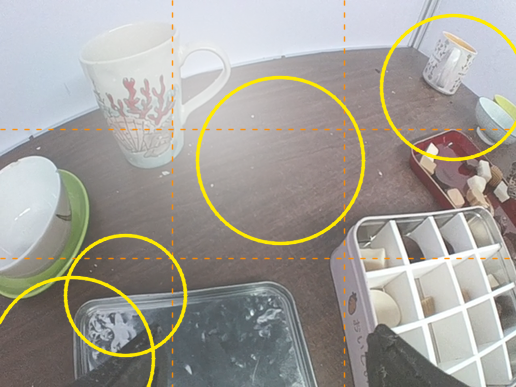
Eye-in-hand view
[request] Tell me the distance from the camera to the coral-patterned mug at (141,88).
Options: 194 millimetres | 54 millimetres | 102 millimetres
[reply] 194 millimetres
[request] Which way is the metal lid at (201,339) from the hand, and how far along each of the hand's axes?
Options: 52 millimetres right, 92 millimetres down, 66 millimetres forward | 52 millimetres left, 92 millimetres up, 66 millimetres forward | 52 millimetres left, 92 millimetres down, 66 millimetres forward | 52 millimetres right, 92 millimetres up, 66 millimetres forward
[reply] 52 millimetres left, 92 millimetres down, 66 millimetres forward
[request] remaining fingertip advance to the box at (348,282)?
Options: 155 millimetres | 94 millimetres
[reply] 94 millimetres
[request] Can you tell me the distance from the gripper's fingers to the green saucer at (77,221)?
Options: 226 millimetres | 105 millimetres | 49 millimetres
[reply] 226 millimetres
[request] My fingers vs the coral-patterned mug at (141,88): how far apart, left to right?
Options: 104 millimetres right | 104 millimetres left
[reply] 104 millimetres left
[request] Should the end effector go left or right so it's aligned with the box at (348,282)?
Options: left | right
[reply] right
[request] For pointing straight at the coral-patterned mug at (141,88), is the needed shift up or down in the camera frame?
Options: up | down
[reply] up
